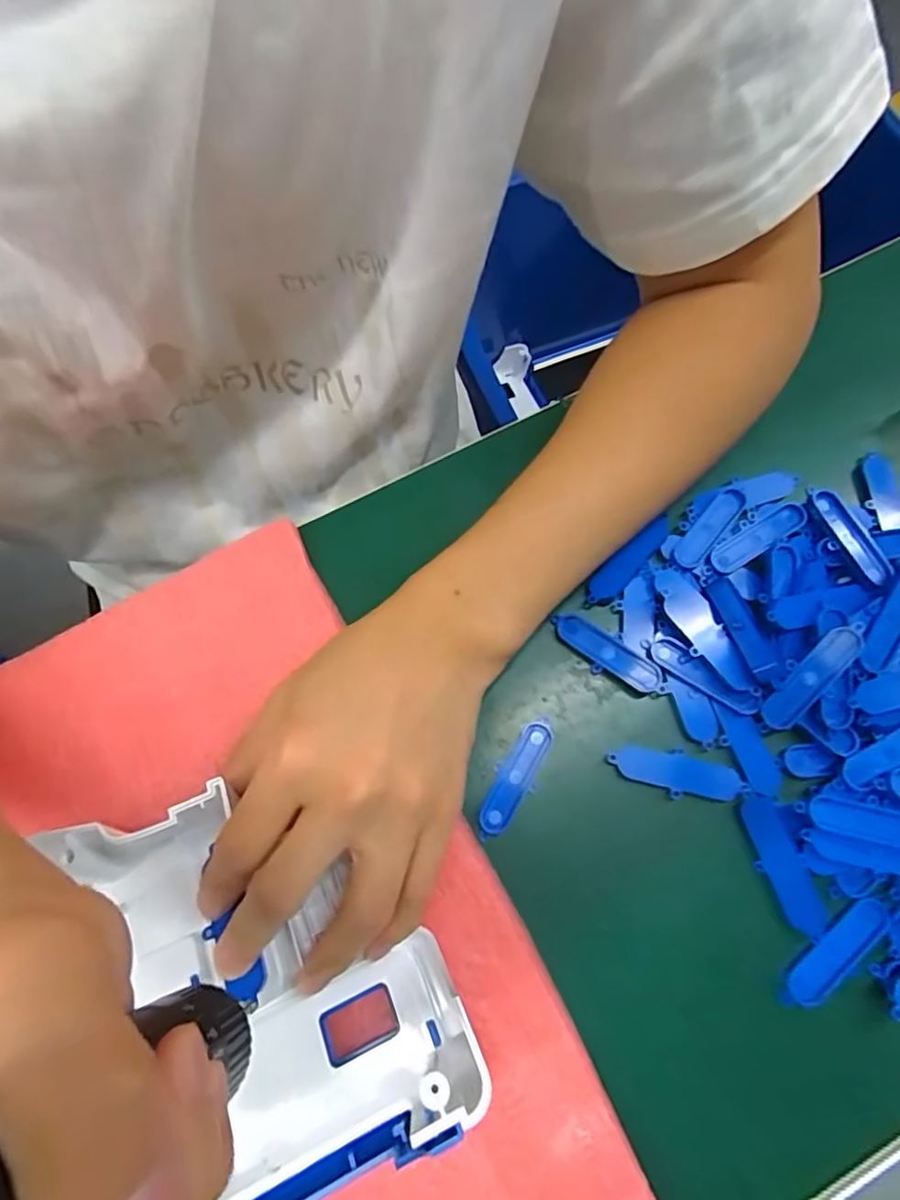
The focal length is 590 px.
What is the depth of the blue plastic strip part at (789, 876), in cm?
24.5
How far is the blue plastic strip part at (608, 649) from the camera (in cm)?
28.0
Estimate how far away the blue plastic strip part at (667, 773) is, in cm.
26.2
